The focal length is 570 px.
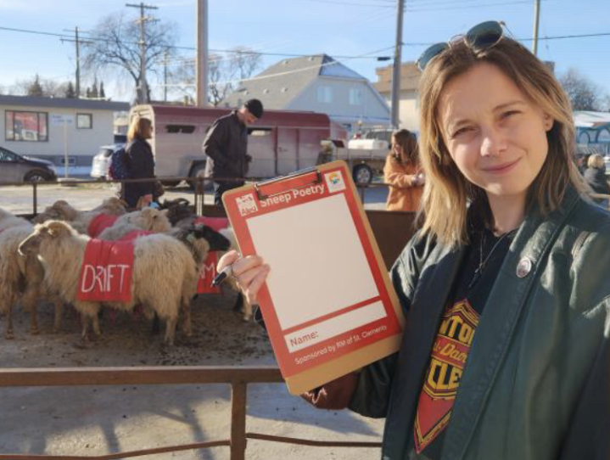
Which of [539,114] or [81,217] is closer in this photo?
[539,114]

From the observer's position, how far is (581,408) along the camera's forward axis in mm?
992

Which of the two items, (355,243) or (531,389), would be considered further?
(355,243)

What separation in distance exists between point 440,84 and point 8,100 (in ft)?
113

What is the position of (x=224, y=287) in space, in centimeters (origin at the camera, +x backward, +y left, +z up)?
(-764, 108, -77)

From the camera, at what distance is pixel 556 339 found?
1.02 meters

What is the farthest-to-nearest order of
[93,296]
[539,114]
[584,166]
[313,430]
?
1. [584,166]
2. [93,296]
3. [313,430]
4. [539,114]

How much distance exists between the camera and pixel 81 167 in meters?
32.5

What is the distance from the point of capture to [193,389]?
465 centimetres

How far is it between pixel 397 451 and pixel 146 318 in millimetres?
5444

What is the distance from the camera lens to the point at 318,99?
175ft

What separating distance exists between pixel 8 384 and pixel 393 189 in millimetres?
5925

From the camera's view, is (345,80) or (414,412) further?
(345,80)

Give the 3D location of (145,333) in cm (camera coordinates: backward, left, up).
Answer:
(-609, 171, -111)

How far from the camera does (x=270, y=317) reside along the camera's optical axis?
134 cm

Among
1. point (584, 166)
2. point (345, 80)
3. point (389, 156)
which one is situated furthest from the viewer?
point (345, 80)

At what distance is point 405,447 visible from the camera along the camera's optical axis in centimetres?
131

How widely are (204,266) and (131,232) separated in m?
0.94

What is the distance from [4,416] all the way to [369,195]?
1772cm

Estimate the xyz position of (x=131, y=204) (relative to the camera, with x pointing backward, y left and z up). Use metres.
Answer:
(-8.51, 2.61, 0.39)

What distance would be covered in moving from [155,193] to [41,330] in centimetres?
304

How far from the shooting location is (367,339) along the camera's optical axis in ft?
4.61

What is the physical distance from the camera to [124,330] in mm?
6156
